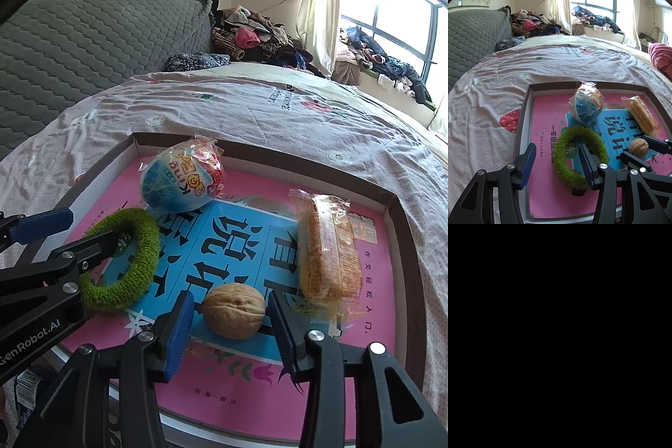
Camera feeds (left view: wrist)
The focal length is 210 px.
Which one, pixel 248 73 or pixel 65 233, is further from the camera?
pixel 248 73

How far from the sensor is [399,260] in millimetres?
137

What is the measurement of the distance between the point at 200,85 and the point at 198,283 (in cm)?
51.0

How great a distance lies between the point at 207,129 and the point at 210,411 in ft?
0.931

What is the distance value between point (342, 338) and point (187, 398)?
10.5 centimetres

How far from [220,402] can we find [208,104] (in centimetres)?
40.6

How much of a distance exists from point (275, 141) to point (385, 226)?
0.551ft

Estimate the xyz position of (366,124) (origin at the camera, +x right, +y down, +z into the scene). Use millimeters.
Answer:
(325, -241, 371)

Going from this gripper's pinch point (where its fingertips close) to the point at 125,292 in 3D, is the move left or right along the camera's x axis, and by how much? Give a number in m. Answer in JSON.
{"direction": "left", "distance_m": 0.067}

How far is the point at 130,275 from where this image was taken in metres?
0.119

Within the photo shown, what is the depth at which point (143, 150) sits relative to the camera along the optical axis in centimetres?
23.1

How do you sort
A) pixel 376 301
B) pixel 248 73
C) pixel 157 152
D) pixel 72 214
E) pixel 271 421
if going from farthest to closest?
pixel 248 73 → pixel 157 152 → pixel 72 214 → pixel 376 301 → pixel 271 421

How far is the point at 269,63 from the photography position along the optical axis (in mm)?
1165

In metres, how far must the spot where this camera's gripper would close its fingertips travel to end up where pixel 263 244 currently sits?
0.051

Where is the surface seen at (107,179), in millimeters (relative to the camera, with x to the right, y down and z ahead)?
(-125, -49, 199)

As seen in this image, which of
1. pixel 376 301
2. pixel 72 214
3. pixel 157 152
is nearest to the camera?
pixel 376 301

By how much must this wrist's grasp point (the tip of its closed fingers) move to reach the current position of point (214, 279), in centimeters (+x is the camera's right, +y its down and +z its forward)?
(-1.3, -0.9, 1.3)

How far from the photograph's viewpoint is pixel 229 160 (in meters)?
0.211

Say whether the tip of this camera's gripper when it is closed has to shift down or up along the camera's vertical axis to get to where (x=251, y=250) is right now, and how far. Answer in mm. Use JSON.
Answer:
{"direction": "up", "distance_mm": 27}

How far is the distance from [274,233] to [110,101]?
0.513 metres

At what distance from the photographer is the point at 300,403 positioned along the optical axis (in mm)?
84

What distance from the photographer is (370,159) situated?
24.0 cm

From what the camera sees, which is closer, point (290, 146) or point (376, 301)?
point (376, 301)

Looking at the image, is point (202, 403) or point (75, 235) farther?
point (75, 235)

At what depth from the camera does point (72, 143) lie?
0.928 ft

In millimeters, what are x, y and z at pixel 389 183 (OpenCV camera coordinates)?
(217, -60, 214)

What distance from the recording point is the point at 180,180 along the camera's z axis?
145 mm
